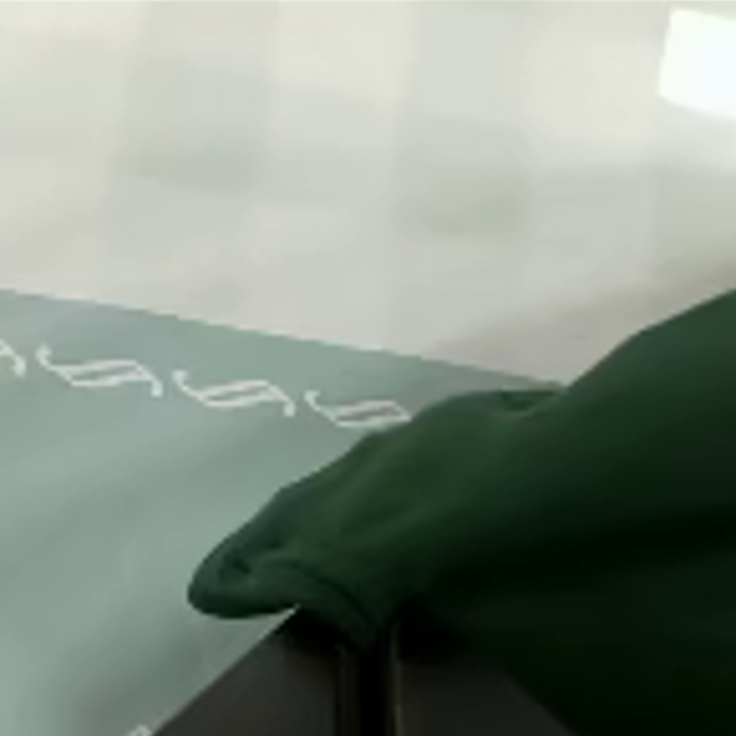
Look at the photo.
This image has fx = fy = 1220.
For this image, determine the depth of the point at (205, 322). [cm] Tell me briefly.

In camera coordinates, the point at (205, 322) has a depth of 32.1cm.

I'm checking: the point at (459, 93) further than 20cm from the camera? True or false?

true

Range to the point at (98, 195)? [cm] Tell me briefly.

Measured from the camera, the point at (98, 195) is 32.8cm away.

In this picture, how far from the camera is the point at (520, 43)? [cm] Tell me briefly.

In camera coordinates, the point at (520, 43) has a depth of 37.4cm.

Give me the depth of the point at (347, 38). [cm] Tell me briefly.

The camera is separated from the point at (347, 38) by 36.3cm.

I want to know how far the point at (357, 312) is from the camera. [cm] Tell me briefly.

The point at (357, 312) appears at a camera distance of 33.1cm.

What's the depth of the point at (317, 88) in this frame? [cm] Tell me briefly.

From the lens, the point at (317, 88) is about 35.5cm away.

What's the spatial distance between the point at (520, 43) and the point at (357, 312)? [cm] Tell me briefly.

Straight-line distance, the point at (520, 43) to the point at (357, 312): 10.6cm.

